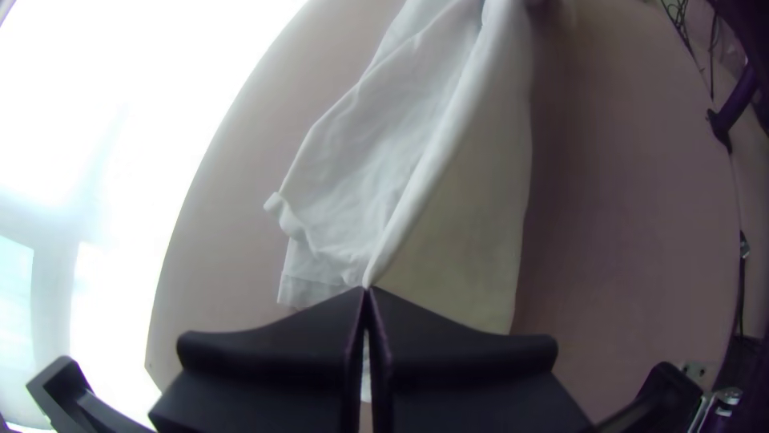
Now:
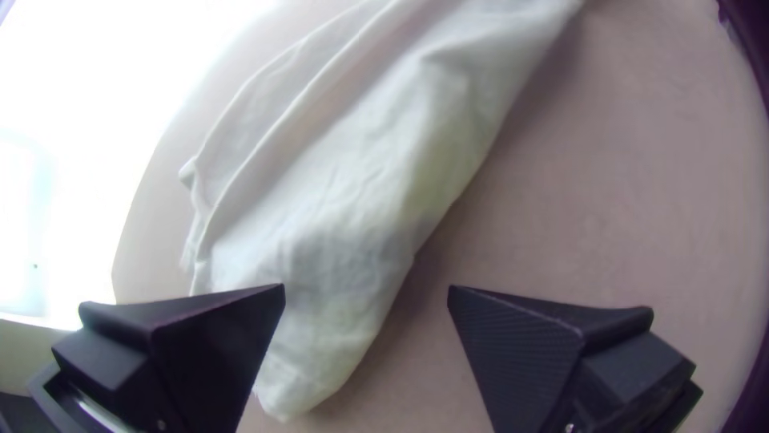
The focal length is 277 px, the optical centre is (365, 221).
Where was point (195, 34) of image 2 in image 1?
[188, 110]
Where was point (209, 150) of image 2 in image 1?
[293, 185]
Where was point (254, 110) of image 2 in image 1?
[330, 145]
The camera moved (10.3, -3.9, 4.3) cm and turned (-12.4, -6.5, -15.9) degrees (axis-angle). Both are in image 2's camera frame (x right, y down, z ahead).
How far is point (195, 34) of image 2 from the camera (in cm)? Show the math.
Match in image 1: (188, 110)
Lens distortion: too large to triangulate
Depth by eye ≈ 35.8 cm
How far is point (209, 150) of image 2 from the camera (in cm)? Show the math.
Match in image 1: (293, 185)
Lens distortion: too large to triangulate
Depth by eye ≈ 18.6 cm
